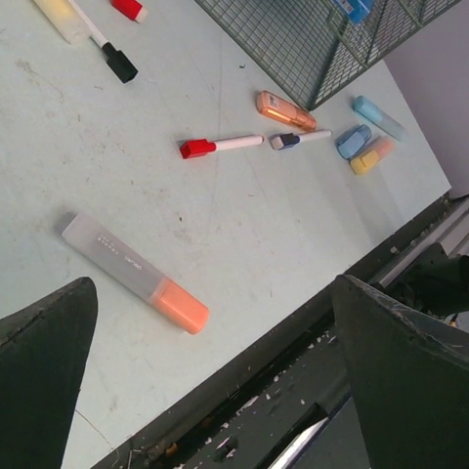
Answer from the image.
Q1. To swap the yellow highlighter at pixel (373, 153) and the orange highlighter at pixel (85, 234), which way should someone at the camera slide the yellow highlighter at pixel (373, 153), left or right?
A1. left

Q2. Which is horizontally closer to the image's right edge, the orange highlighter at pixel (85, 234) or the yellow highlighter at pixel (373, 153)?
A2. the yellow highlighter

Q3. Pulled directly away from the camera, would the yellow highlighter at pixel (373, 153) lead the way ahead of the orange highlighter at pixel (85, 234)?
A3. yes

Q4. Which of the orange highlighter at pixel (85, 234) or the yellow highlighter at pixel (373, 153) would a ball rolled straight from the camera at constant speed take longer to hit, if aimed at each in turn?
A4. the yellow highlighter

Q5. If your eyes travel up the frame, which of the yellow highlighter at pixel (373, 153) or the orange highlighter at pixel (85, 234) is the final one they meet?
A5. the yellow highlighter

